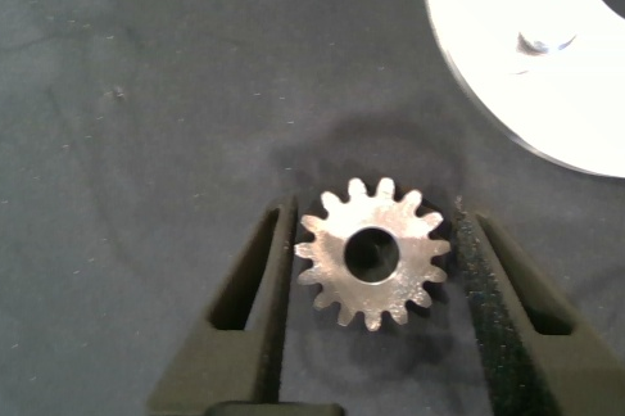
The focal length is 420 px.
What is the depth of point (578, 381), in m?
0.068
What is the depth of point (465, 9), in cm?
11.8
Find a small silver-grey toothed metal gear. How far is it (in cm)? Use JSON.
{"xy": [372, 251], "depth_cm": 12.9}
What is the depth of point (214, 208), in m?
0.133
